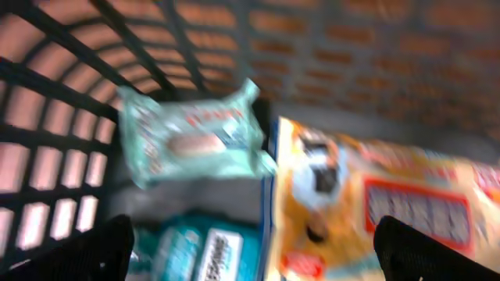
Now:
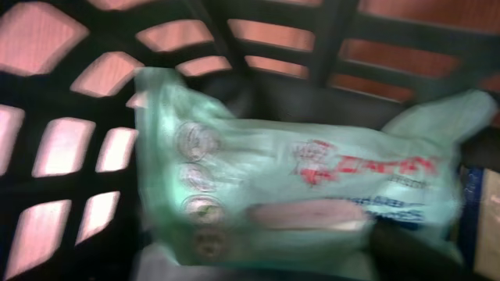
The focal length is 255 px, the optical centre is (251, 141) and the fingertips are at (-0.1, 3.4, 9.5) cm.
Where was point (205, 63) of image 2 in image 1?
[147, 86]
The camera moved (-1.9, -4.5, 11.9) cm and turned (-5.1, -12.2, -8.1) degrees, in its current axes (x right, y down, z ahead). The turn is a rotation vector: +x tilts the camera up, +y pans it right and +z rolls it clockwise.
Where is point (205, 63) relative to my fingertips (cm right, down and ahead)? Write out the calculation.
Same point in image 1: (147, 86)
Lens distortion: small
With the camera's turn undone = (147, 86) rotated by (5.1, 12.2, 8.1) degrees = (214, 56)
Shift in x = 214 - 205 = 9 px, too small to triangulate
Depth by eye ≈ 10.3 cm
Right of the camera = (x - centre x) × depth / focal length = (205 - 251) × 10.3 / 255 = -1.9 cm
Down from the camera = (y - centre y) × depth / focal length = (63 - 141) × 10.3 / 255 = -3.2 cm
Offset = (right, down, depth) - fingertips = (-1.9, -3.2, 10.3) - (-0.1, 3.4, 9.5) = (-1.8, -6.6, 0.8) cm
Between the fingers? no
